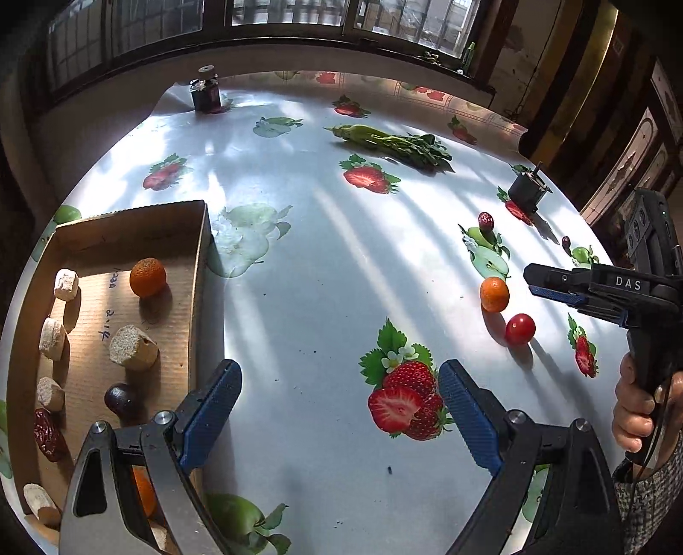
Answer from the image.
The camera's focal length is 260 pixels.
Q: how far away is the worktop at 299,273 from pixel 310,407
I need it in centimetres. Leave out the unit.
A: 10.4
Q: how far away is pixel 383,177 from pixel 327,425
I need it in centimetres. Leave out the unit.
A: 28.3
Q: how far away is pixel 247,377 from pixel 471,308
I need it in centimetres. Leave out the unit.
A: 19.7
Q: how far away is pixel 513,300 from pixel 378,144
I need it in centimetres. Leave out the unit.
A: 28.3
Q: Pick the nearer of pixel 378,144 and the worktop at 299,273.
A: worktop at 299,273
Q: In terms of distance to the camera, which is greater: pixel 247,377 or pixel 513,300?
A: pixel 513,300
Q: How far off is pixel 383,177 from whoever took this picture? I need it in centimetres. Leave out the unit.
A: 30.9
